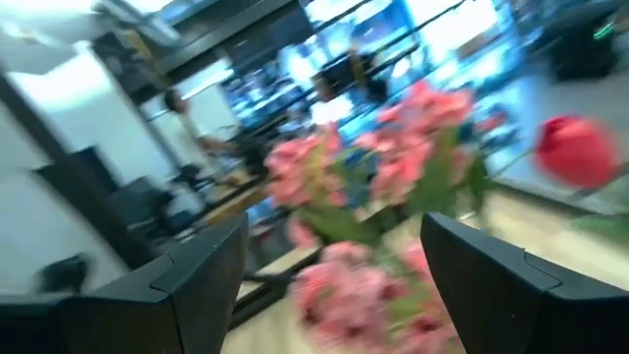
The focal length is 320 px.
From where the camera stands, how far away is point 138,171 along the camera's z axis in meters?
2.489

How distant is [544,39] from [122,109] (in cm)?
370.0

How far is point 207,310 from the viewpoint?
0.072m

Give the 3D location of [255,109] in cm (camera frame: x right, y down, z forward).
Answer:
(-74.7, -82.2, 411.7)

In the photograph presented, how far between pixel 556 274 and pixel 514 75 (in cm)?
420.0

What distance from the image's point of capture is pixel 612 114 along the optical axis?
6.868ft

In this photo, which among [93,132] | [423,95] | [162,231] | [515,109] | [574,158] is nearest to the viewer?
[574,158]

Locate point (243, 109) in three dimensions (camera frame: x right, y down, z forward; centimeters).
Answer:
(-90.3, -82.6, 413.4)

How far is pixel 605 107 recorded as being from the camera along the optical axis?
7.202 feet

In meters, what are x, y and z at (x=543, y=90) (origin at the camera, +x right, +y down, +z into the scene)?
(2.124, -0.761, 2.914)

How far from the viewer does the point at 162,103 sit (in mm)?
2944

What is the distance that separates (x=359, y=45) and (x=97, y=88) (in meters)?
3.088

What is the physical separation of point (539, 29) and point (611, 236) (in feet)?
11.107

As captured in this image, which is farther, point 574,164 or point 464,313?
point 574,164

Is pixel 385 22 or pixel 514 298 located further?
pixel 385 22

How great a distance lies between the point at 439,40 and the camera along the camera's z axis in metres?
4.323

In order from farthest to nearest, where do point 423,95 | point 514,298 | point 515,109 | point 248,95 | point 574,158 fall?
point 248,95 → point 515,109 → point 423,95 → point 574,158 → point 514,298

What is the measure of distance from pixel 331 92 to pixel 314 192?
4127mm

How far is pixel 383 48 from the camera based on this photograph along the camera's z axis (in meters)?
4.288

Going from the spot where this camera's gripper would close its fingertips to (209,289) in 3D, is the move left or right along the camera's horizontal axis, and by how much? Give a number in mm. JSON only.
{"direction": "left", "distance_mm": 34}

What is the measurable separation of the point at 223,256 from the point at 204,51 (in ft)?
14.589

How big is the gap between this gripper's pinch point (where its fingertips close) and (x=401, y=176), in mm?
178

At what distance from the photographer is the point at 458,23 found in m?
4.309

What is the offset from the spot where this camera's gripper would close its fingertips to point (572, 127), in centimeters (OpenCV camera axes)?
(13.0, -4.3, 6.1)

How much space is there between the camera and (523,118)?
2.671 m

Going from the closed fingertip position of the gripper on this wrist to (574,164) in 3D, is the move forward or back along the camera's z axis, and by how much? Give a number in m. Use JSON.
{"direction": "forward", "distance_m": 0.063}

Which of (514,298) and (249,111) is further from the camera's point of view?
(249,111)
